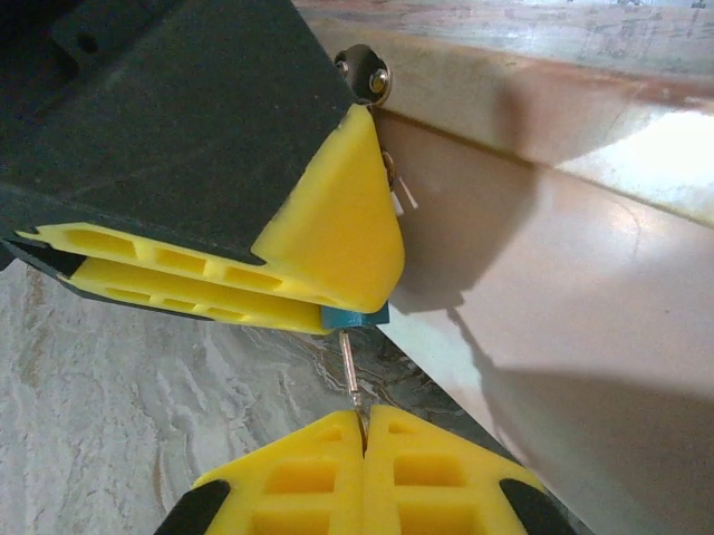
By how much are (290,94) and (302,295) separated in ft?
0.122

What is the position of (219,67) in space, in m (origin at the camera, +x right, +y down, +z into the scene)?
(-0.021, -0.031, 0.067)

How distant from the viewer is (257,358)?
0.645ft

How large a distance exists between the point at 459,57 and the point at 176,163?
0.054 metres

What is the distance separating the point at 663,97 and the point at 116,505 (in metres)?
0.198

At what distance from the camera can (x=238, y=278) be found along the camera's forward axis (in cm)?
8.2

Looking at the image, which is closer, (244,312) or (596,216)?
(596,216)

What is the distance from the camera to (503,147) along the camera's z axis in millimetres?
76

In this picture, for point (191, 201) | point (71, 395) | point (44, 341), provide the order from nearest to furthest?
1. point (191, 201)
2. point (71, 395)
3. point (44, 341)

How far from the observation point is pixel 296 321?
0.108 m

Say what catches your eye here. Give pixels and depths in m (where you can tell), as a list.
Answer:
- padlock [355, 320]: 0.099 m
- key [348, 373]
- round metal stud [365, 73]: 0.099 m

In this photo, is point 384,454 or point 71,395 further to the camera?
point 71,395

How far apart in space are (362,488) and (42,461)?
0.174 metres

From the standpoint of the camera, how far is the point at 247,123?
6.7 centimetres

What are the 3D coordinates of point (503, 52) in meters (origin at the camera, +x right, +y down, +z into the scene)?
(0.025, -0.037, 0.075)

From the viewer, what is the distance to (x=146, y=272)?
0.096 meters

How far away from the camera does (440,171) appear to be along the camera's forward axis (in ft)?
0.305

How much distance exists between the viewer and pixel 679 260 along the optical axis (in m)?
0.062
